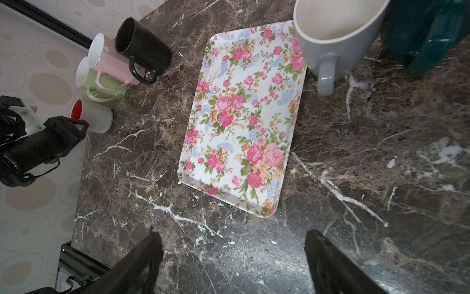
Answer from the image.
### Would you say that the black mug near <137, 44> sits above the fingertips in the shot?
yes

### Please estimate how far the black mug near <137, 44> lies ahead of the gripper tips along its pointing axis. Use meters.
0.356 m

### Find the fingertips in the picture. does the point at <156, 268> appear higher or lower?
lower

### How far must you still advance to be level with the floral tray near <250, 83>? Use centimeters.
25.5 cm

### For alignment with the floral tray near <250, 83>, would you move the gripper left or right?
right

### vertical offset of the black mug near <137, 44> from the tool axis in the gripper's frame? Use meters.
up 0.112 m

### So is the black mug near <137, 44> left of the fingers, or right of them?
left

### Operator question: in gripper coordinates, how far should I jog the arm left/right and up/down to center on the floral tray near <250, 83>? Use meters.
right 0.032 m, up 0.048 m

